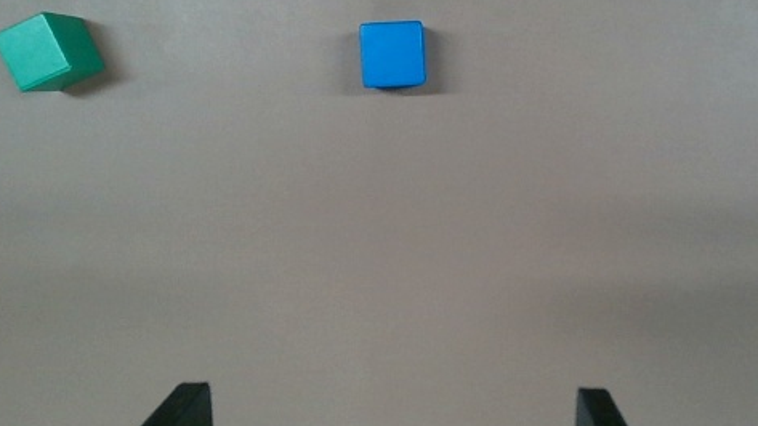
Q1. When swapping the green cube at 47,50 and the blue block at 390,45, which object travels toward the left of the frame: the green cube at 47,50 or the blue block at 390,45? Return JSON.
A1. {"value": "the blue block"}

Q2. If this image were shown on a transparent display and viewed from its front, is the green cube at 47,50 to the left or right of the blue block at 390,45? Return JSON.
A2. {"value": "left"}

